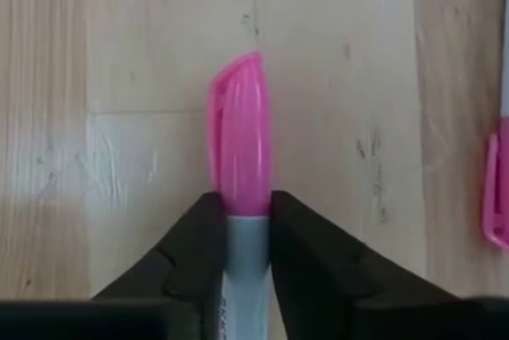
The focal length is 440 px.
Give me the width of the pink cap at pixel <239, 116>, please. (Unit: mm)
around 14 mm

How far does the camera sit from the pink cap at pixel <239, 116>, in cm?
around 9.7 cm

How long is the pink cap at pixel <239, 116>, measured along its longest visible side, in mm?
around 36 mm

